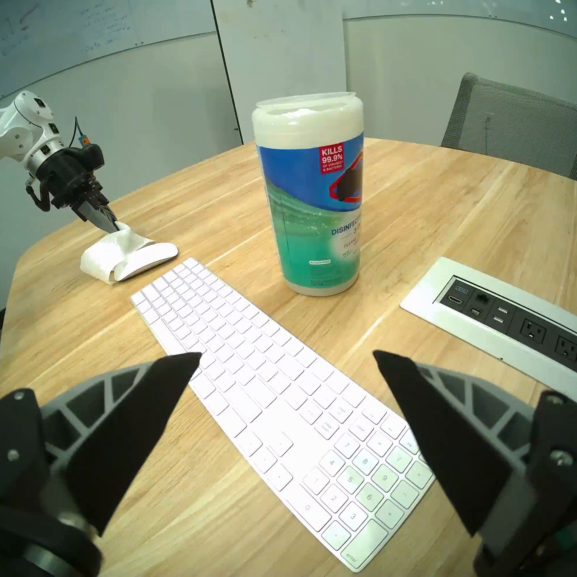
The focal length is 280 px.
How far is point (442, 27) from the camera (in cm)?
164.0
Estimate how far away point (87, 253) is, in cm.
45.1
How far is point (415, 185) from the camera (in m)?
0.557
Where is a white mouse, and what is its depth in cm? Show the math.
Pixel: (151, 255)
Edges: (113, 273), (174, 245)
Size in the image = √((174 - 113)² + (273 - 245)²) = 67 px
Real size ≈ 11.0 cm
Depth = focal length · real size / size in the image = 280 · 11.0 / 67 = 46.0 cm
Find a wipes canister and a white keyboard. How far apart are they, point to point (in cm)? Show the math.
Wipes canister: at (309, 135), depth ≈ 23.0 cm
White keyboard: at (332, 451), depth ≈ 21.9 cm
Difference in the image plane ≈ 26.2 cm
Depth difference = 23.0 - 21.9 = 1.1 cm
Total distance = √(difference in the image plane² + depth difference²) = √(26.2² + 1.1²) = 26.2 cm
